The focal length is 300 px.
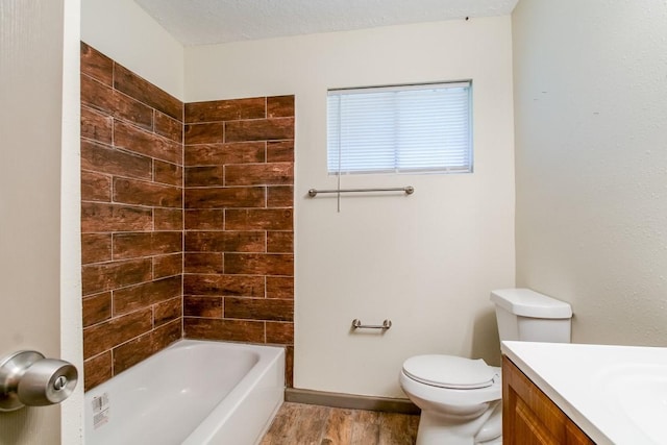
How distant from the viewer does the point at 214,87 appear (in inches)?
81.2

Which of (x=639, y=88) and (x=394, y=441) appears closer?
(x=639, y=88)

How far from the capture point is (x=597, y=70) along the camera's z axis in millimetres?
1096

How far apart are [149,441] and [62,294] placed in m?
1.61

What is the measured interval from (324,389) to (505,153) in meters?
1.85

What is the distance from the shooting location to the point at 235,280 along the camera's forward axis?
2.02 metres

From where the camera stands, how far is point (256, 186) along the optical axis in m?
1.98

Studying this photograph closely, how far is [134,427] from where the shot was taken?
5.17ft

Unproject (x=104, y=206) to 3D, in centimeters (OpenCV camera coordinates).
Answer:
(-115, -8, 149)

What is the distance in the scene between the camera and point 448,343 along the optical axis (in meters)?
1.82

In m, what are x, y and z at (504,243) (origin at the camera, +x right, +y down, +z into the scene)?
(1.03, 0.12, 1.77)

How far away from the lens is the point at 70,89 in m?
0.44

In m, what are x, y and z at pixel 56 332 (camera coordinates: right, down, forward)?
(-0.38, 0.15, 0.40)

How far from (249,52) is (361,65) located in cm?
77

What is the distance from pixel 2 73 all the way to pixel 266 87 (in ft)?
6.06

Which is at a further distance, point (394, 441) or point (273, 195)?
point (273, 195)

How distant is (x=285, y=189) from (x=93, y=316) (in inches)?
47.2

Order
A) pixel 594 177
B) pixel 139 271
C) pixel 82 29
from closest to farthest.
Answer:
pixel 594 177, pixel 82 29, pixel 139 271

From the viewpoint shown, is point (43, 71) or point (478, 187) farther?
point (478, 187)

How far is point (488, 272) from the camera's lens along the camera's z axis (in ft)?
5.85

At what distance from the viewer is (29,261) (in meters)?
0.36

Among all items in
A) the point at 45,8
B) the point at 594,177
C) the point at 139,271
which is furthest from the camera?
the point at 139,271

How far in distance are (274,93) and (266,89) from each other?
67 mm
